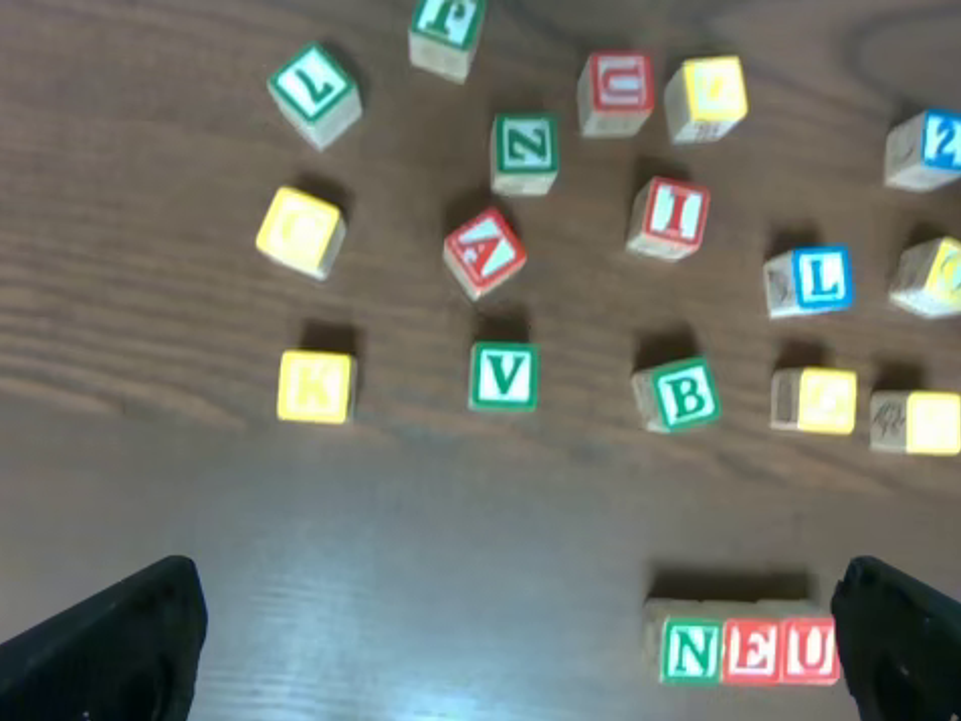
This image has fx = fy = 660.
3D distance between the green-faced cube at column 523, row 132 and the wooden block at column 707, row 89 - 0.10 m
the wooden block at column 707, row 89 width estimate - 0.04 m
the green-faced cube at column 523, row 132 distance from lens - 0.31 m
